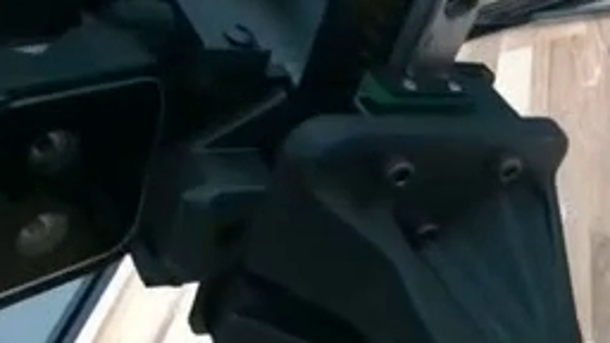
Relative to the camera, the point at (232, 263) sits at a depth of 14.4 centimeters.
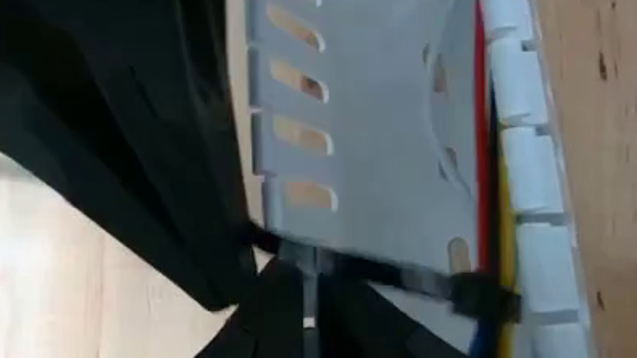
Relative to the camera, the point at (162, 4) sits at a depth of 7.4 centimeters.
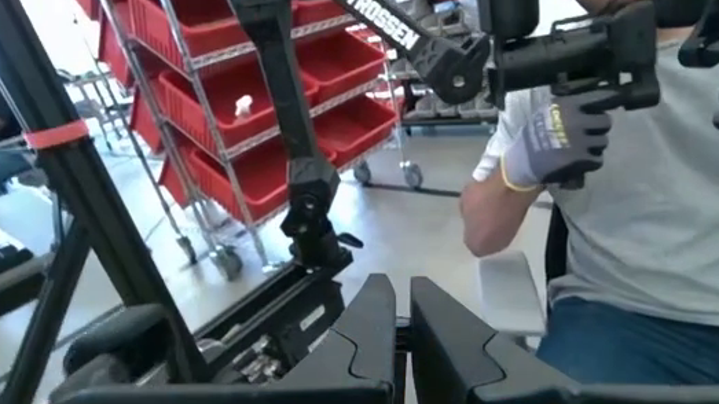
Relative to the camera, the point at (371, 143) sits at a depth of 252.6 centimeters.
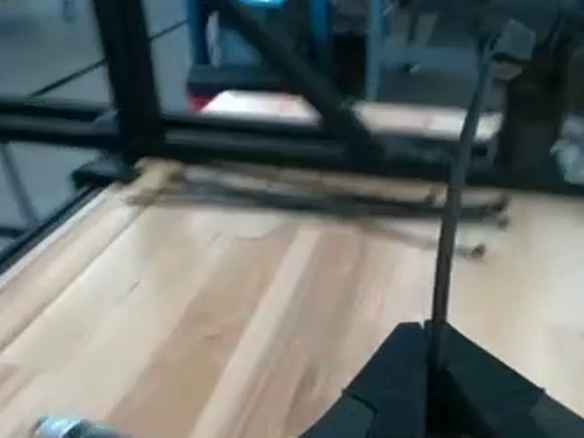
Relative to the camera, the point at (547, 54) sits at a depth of 40.8 centimeters.
